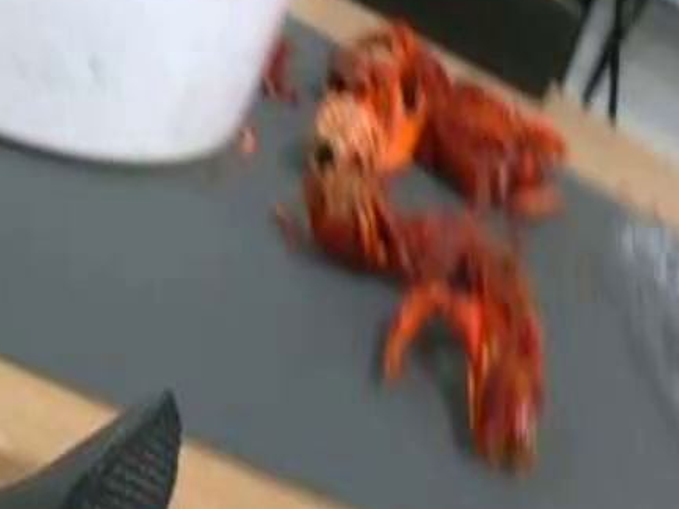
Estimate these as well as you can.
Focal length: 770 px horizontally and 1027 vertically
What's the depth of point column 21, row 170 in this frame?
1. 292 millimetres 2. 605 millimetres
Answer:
1
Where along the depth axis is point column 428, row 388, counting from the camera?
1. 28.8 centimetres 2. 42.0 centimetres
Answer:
1
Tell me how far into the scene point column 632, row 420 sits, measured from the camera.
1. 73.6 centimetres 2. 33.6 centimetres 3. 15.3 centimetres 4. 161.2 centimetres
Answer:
2
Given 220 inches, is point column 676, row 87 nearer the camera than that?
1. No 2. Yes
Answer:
2
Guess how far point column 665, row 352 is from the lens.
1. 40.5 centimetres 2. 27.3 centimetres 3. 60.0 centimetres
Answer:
1
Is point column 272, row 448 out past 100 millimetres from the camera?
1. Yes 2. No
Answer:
1
